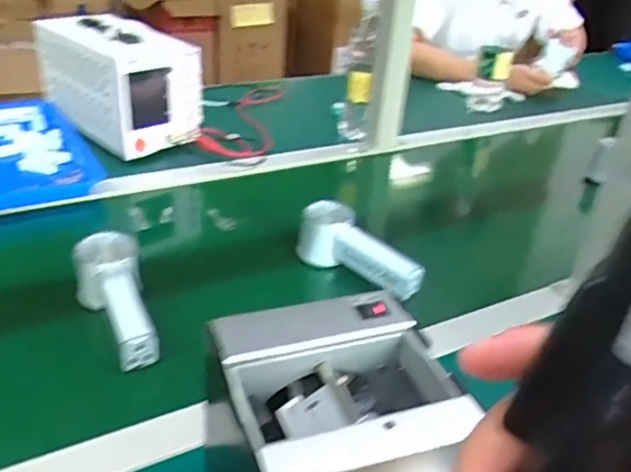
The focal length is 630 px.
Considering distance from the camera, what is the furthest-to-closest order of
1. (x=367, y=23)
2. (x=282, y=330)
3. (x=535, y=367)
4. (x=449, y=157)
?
(x=449, y=157)
(x=367, y=23)
(x=282, y=330)
(x=535, y=367)

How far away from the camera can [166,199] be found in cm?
103.9

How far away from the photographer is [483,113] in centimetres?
136.2

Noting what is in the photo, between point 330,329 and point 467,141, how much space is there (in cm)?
102.0

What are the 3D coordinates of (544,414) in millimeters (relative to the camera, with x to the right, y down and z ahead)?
(59, 46, 162)

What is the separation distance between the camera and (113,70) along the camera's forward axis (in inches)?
34.15

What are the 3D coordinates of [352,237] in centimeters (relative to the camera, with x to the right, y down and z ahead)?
(4.1, 0.2, 70.7)

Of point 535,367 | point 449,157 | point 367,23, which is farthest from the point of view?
point 449,157

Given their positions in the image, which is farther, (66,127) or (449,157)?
(449,157)

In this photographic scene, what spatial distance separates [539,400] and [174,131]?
0.887 metres

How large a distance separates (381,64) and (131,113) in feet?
1.329

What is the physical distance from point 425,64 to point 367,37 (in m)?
0.524

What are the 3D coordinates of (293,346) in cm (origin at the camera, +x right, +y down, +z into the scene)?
(-1.3, 6.3, 36.1)

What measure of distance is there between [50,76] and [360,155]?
0.546 m

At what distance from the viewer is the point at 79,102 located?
100.4cm

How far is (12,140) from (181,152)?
257 mm

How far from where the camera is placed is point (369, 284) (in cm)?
70.4

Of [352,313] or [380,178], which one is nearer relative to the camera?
[352,313]

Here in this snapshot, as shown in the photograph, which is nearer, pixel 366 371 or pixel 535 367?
pixel 535 367

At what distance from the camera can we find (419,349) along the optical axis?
38.0cm

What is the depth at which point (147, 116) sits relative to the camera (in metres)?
0.932

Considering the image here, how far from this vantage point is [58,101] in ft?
3.463

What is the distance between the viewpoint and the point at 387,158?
1.146 metres
